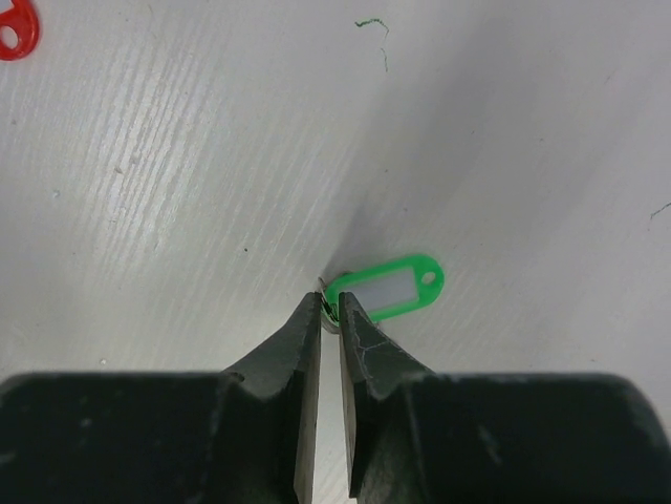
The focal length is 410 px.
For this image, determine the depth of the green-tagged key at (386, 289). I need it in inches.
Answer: Looks like 6.3 inches.
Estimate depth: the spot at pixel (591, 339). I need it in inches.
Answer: Somewhere near 7.0 inches.
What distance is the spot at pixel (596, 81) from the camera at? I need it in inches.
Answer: Around 5.6 inches.
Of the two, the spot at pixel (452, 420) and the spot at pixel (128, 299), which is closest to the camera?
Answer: Closer: the spot at pixel (452, 420)
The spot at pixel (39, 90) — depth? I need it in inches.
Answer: Around 5.1 inches.
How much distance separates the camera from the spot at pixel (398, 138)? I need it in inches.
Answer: Around 5.7 inches.
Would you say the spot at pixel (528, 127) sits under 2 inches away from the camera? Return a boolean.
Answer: false
